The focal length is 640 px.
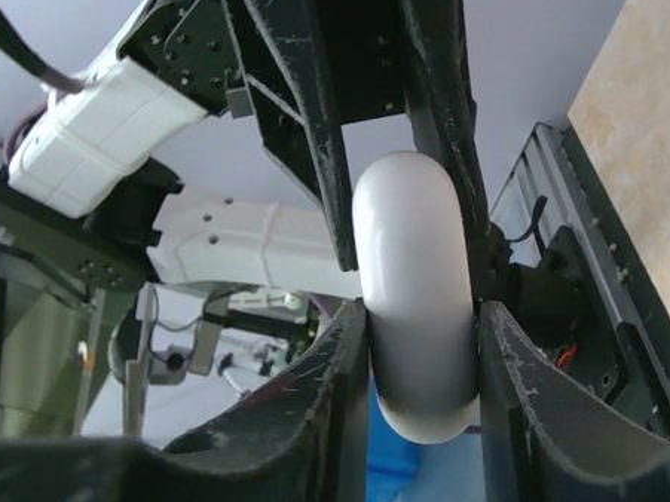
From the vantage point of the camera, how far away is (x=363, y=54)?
0.661 ft

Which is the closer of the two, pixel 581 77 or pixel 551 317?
pixel 551 317

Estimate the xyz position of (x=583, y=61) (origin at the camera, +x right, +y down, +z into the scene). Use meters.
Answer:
(0.282, -0.216, 0.689)

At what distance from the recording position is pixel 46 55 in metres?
0.756

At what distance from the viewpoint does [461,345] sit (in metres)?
0.131

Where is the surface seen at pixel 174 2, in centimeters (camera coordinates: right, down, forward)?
(-6.9, -11.0, 29.4)

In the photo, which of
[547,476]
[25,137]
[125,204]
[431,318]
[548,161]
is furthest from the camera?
[548,161]

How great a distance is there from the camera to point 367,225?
136 mm

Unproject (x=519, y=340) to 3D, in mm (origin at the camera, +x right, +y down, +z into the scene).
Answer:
(33, 16, 113)

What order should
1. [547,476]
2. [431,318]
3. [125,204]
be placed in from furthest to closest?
[125,204] > [431,318] > [547,476]

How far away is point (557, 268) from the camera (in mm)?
558

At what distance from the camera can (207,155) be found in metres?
0.799

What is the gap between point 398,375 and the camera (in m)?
0.132

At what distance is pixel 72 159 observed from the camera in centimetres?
42.2

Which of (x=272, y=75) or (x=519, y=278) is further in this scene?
(x=519, y=278)

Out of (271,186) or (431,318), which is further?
(271,186)

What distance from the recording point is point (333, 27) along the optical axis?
0.641 ft

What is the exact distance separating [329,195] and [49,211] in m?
0.365

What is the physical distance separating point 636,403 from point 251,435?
0.392 meters

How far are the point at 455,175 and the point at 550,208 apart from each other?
51.8 cm

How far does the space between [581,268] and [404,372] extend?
17.03 inches

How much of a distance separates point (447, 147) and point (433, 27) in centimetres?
3.1

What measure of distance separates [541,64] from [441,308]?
0.650 metres
